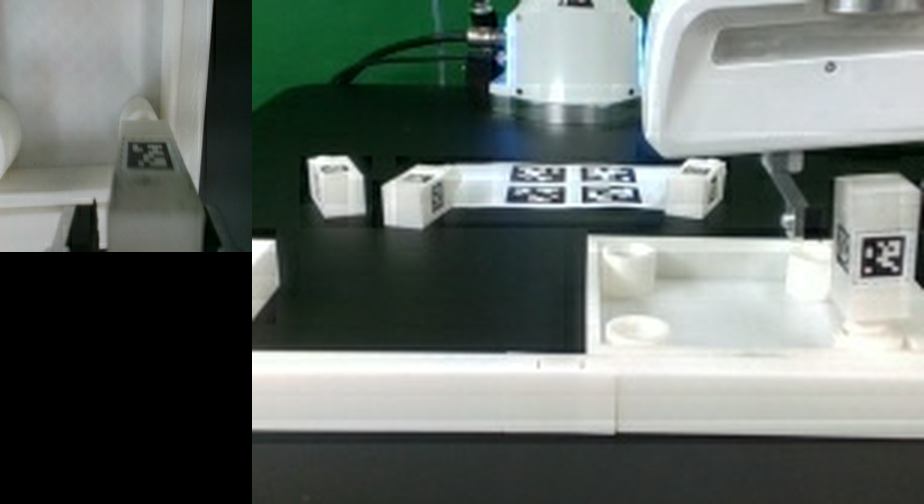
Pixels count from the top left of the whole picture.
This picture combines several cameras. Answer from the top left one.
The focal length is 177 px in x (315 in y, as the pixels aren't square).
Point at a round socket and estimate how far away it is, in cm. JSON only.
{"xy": [141, 109], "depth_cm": 13.2}
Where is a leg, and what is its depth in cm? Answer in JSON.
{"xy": [148, 169], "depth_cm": 8.1}
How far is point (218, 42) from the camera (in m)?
0.154
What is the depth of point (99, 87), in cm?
15.1
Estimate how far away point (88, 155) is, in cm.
16.1
